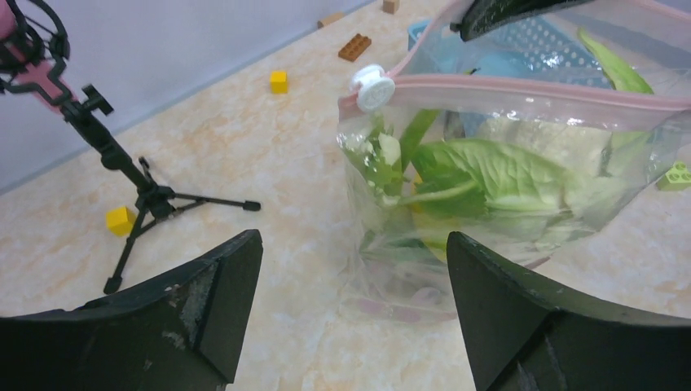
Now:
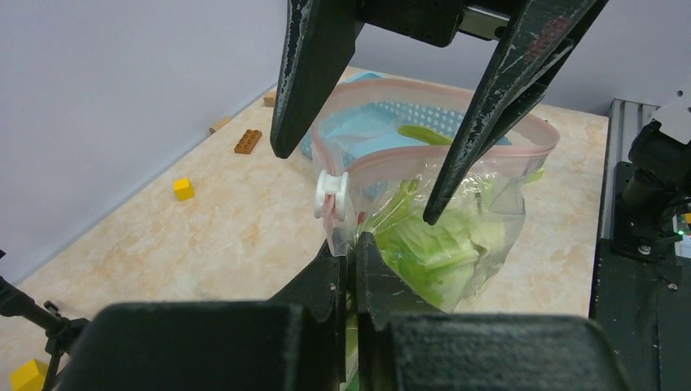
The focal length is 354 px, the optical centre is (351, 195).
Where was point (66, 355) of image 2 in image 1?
[150, 214]
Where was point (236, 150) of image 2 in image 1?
[340, 54]
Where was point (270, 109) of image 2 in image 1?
[387, 16]
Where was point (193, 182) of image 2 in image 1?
[289, 78]
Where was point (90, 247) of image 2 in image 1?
[183, 115]
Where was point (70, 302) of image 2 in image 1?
[159, 163]
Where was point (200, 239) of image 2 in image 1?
[284, 140]
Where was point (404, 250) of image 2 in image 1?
moved
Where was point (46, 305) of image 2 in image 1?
[140, 160]
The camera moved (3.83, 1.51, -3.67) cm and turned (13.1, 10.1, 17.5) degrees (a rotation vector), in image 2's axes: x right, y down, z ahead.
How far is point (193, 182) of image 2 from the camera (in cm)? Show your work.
Match in image 1: (289, 78)
Lens distortion: small
Without the rotation = (289, 78) rotated by (-13.1, -10.1, -17.5) degrees = (206, 191)
Parallax in x = 206 - 193 = 13 px
Pixels from centre = 206 - 351 = -145 px
Depth = (focal length · move right - pixels from centre · move ahead) / parallax = (354 · 3.83 - (-145) · (-3.67)) / 13 = (1355.82 - 532.15) / 13 = 823.67 / 13 = 63.4 cm
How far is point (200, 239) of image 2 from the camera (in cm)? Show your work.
Match in image 1: (284, 140)
Lens distortion: small
Without the rotation = (284, 140) rotated by (-13.1, -10.1, -17.5) degrees = (216, 253)
Parallax in x = 216 - 200 = 16 px
Pixels from centre = 216 - 351 = -135 px
Depth = (focal length · move right - pixels from centre · move ahead) / parallax = (354 · 3.83 - (-135) · (-3.67)) / 16 = (1355.82 - 495.45) / 16 = 860.37 / 16 = 53.8 cm
